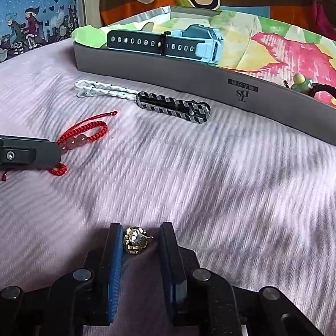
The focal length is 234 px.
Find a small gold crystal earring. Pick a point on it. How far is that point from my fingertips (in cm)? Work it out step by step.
Where the fingertips would meet: at (139, 235), depth ≈ 12.9 cm
Small gold crystal earring: at (134, 239), depth ≈ 10.5 cm
Forward = object depth - fingertip depth = 10.5 - 12.9 = -2.4 cm
Right of the fingertips ≈ -0.3 cm
Down from the fingertips ≈ -0.5 cm
Total distance = √(forward² + right² + down²) = √((-2.4)² + (-0.3)² + (-0.5)²) = 2.5 cm
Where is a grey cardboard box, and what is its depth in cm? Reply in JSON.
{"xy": [250, 104], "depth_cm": 15.6}
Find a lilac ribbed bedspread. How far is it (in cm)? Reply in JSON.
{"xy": [250, 188], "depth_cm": 10.9}
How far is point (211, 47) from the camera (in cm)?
18.3
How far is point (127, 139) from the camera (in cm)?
14.8
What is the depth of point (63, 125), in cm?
16.0
